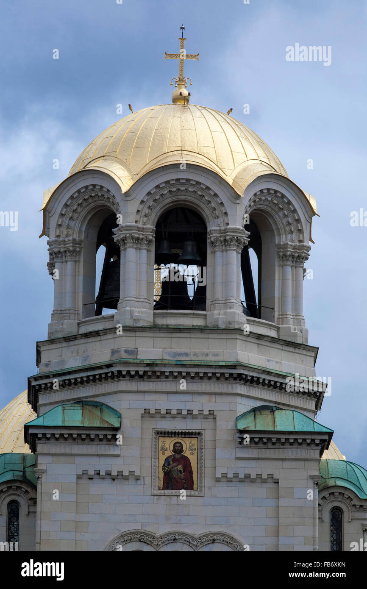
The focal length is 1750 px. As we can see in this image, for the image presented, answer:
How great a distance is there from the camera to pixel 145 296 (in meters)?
53.8

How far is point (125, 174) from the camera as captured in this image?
55.1m

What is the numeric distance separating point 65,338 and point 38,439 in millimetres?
4166

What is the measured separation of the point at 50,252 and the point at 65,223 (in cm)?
107

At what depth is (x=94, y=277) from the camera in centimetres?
5619

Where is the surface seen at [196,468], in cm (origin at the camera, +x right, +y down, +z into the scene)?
(37, 515, 5181)

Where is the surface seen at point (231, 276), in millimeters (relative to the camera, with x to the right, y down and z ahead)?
(1484, -556, 53875)

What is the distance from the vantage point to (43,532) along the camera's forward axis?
50.5 m

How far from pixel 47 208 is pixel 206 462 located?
33.7ft

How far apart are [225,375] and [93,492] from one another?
5.33 m

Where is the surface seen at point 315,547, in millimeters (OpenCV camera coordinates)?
(3835, 7356, 50719)

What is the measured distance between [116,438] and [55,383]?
3.32 meters

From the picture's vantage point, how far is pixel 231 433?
171 feet

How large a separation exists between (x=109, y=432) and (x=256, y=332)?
5806 mm

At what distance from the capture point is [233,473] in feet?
169

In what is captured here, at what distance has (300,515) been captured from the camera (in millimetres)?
51062

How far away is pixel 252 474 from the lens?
51.6 meters
